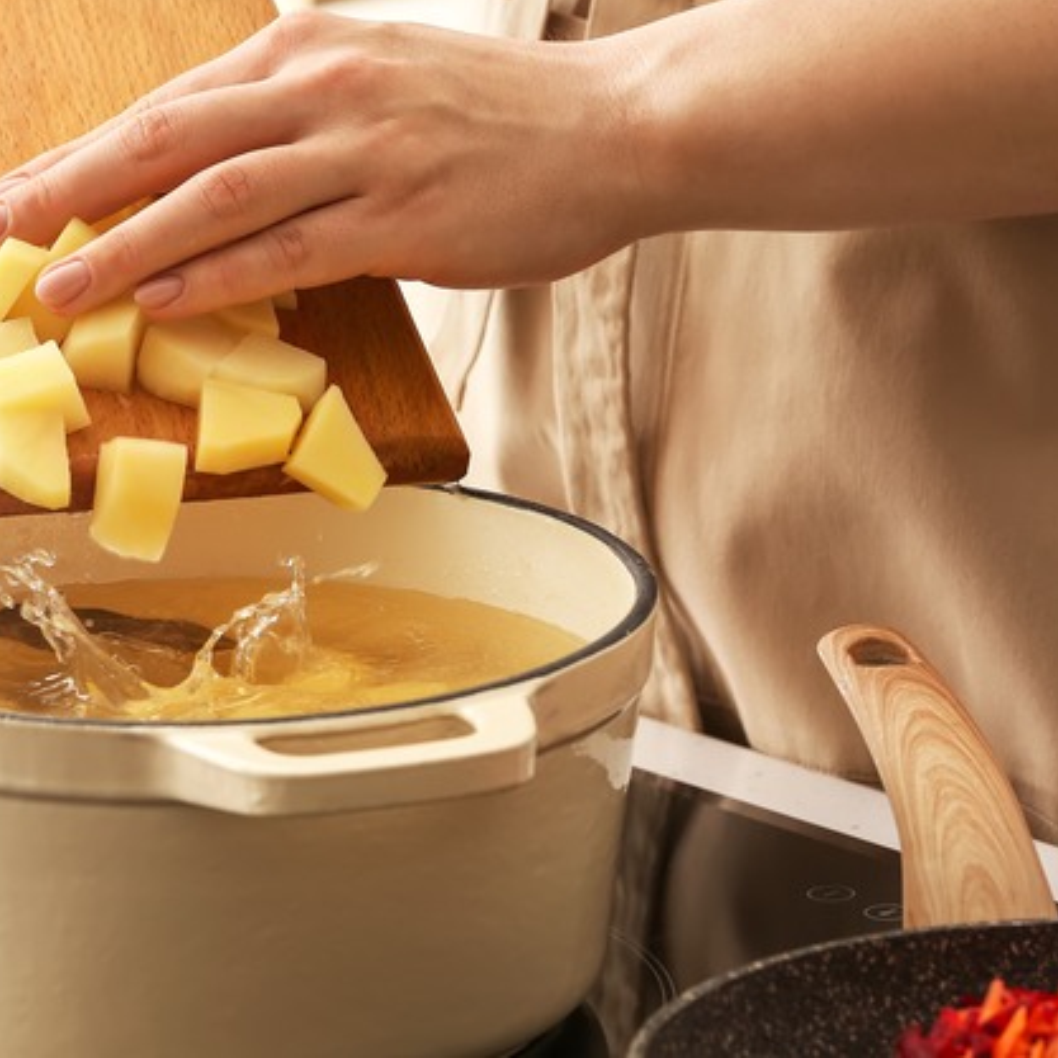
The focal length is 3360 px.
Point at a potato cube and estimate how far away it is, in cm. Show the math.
Pixel: (138, 496)
Edge pixels: (125, 556), (148, 440)
Apparent span = √((148 - 125)² + (556 - 440)²) = 118 px
Physical span ≈ 3.1 cm
Depth = focal length · physical span / apparent span = 3360 · 3.1 / 118 = 88.3 cm
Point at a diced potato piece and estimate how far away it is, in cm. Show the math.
Pixel: (336, 455)
Edge pixels: (315, 407), (359, 508)
Apparent span = √((359 - 315)² + (508 - 407)²) = 110 px
Physical span ≈ 2.9 cm
Depth = focal length · physical span / apparent span = 3360 · 2.9 / 110 = 88.6 cm
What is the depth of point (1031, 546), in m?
1.061
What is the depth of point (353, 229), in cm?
92.4
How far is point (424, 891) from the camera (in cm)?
75.3
